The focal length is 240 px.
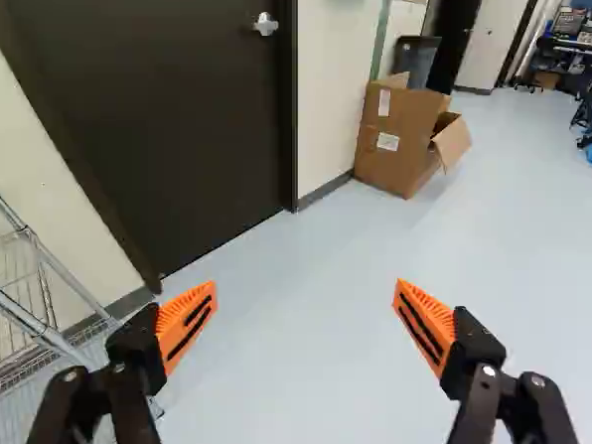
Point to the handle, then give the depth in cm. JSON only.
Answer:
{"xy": [266, 26], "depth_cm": 95.3}

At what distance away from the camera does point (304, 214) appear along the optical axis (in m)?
1.608

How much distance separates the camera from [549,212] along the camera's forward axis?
1611 mm

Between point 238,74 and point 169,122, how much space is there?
0.356 m

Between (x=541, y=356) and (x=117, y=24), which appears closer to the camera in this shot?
(x=117, y=24)

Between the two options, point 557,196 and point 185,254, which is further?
point 557,196

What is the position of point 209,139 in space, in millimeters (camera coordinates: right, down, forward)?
(-375, -355, 1039)

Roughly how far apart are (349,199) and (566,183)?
191.6 centimetres

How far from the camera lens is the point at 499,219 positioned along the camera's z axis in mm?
1548

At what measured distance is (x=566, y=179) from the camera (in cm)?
198.4

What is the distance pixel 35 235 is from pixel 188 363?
63.2cm

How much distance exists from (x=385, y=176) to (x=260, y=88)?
1065 mm

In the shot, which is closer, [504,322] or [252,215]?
[504,322]

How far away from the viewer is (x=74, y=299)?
2.756 feet

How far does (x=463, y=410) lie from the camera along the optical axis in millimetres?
84

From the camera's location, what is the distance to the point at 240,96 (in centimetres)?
105.9

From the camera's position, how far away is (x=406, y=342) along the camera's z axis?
932 mm

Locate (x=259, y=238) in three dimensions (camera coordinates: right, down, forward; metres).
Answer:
(-0.221, 0.101, 1.422)
